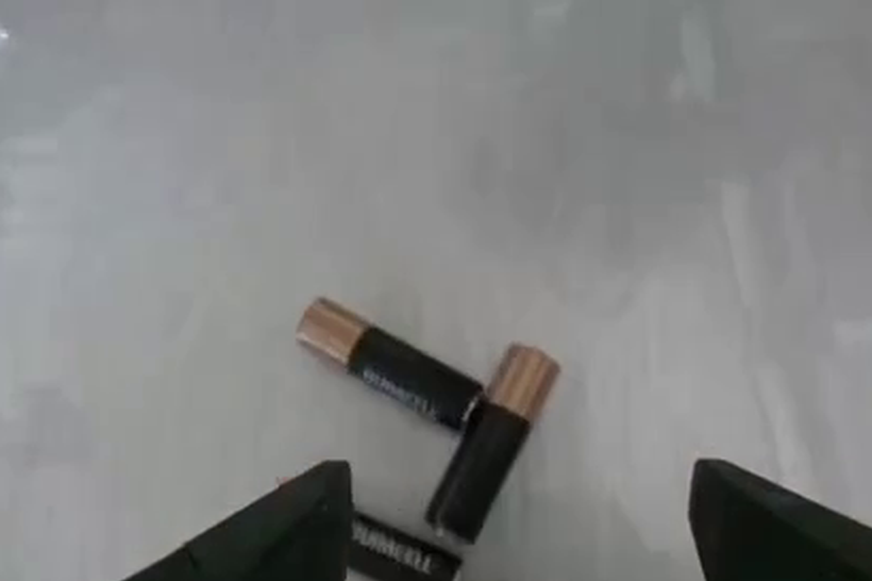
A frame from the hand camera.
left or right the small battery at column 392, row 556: left
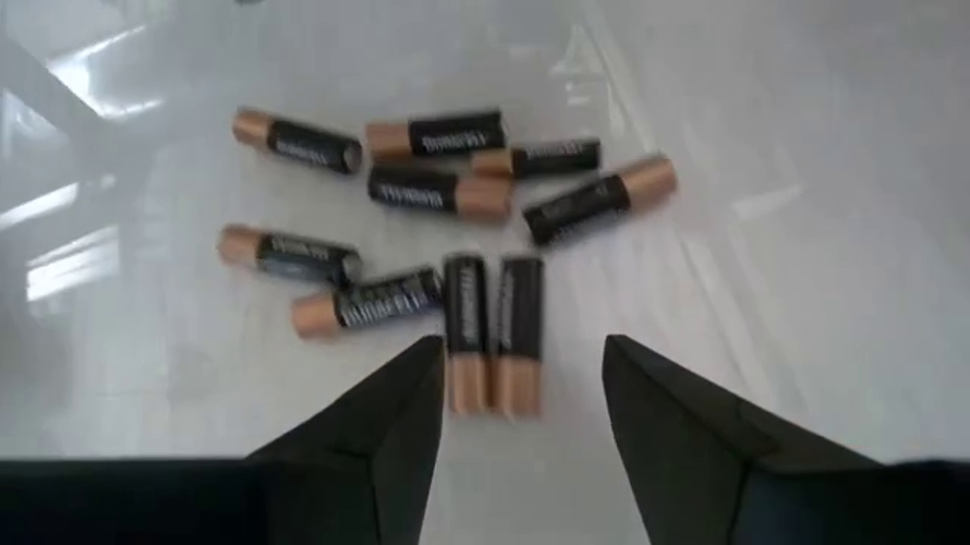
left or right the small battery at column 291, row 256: left
